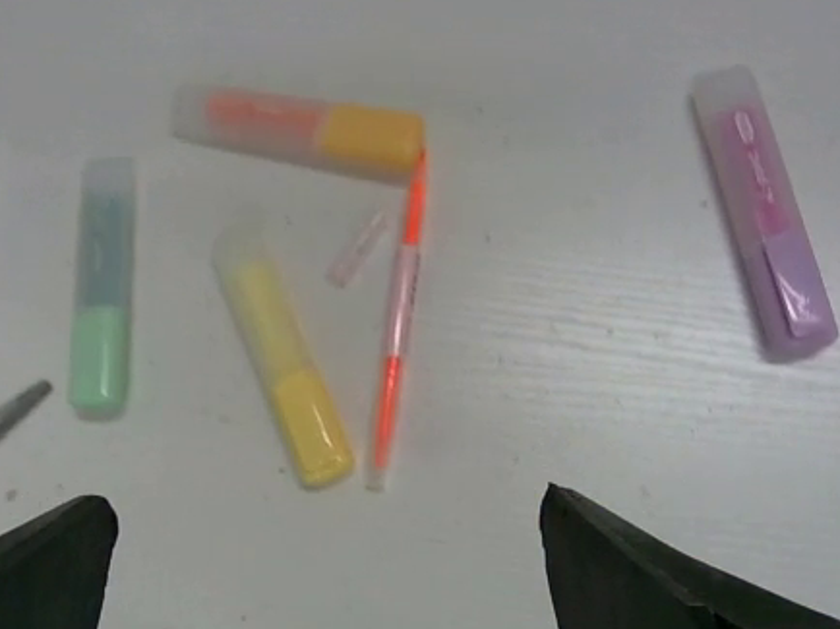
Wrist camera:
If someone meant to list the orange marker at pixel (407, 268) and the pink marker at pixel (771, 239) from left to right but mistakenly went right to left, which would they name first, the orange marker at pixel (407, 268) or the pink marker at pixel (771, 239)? the pink marker
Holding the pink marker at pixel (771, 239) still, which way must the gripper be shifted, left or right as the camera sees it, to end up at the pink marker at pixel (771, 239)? right
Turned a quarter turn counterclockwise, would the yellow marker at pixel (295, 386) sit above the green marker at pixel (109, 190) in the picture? yes
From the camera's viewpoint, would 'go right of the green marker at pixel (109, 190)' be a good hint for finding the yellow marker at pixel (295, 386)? yes
